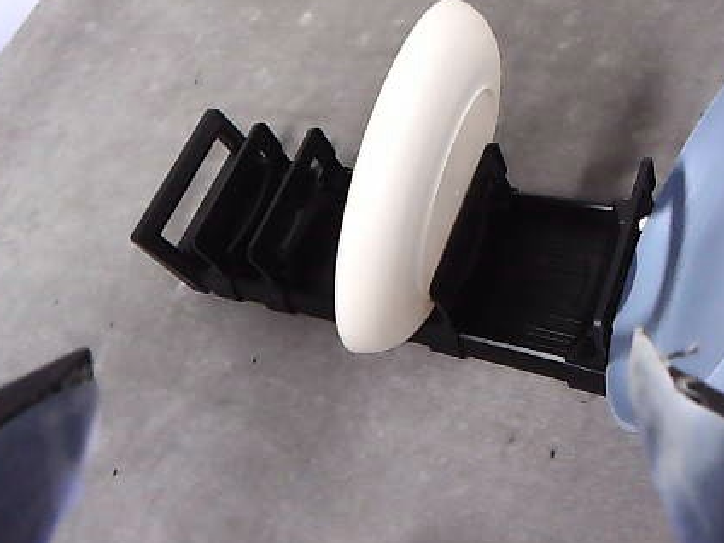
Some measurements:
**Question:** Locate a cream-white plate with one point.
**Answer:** (410, 181)

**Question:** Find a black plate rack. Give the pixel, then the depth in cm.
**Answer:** (530, 279), 48.3 centimetres

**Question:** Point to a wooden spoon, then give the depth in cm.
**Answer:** I don't see the wooden spoon anywhere in the frame.

